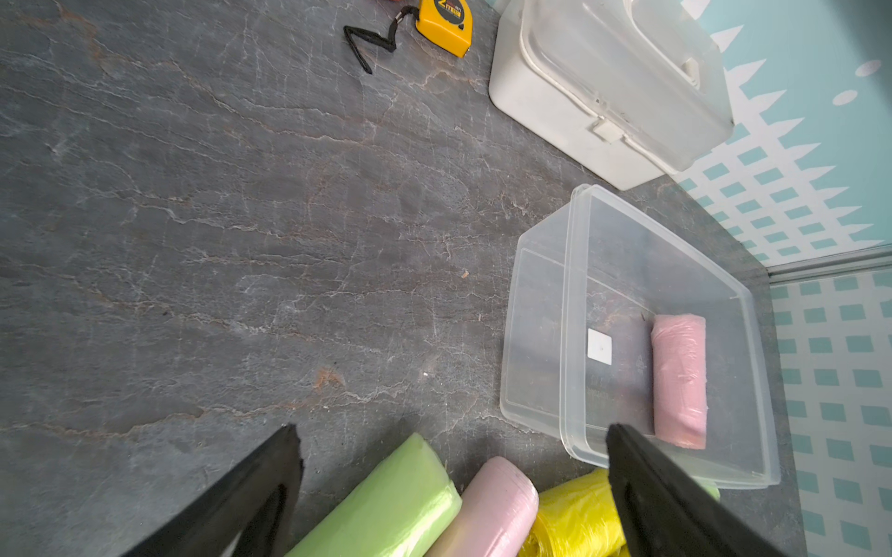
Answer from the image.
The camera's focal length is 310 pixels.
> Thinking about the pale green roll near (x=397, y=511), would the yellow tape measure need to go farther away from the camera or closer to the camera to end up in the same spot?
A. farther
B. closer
B
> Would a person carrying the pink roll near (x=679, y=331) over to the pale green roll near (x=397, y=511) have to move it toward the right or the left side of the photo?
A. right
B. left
B
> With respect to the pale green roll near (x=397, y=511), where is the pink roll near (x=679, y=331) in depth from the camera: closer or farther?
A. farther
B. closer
A
